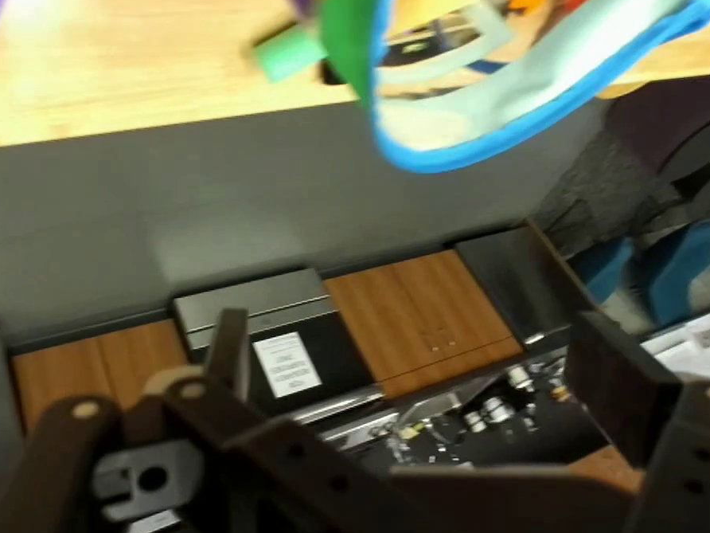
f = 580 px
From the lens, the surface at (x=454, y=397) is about 3193 mm away.
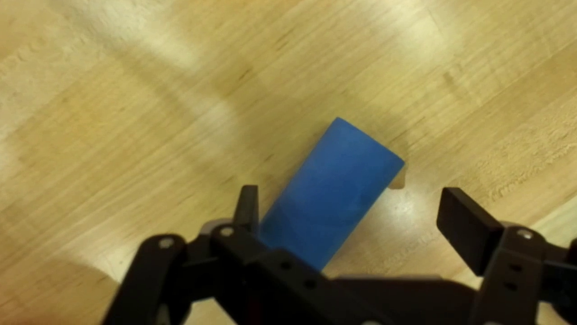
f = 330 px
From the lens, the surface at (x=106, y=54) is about 161 mm away.
